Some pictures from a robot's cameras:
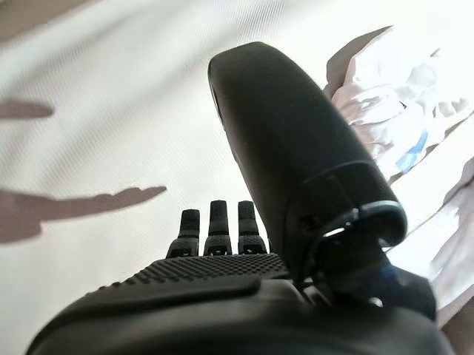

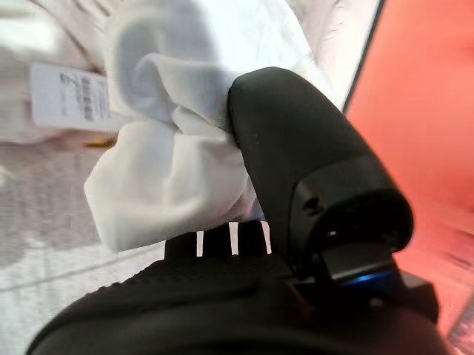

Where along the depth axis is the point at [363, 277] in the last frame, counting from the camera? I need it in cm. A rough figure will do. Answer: About 5 centimetres.
